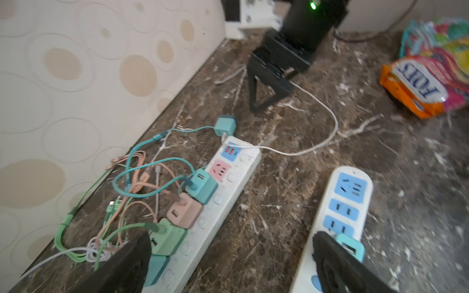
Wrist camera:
| the teal plug at 352,245 offset from fingertips along pointing direction | 4.3 cm |
| end effector tip to the long white plastic power strip at 184,259 distance | 20.0 cm |
| L/R of the teal plug at 352,245 w.r.t. gripper | Right |
| up/down move to align with the teal plug at 352,245 (tool frame) | 7.0 cm down |
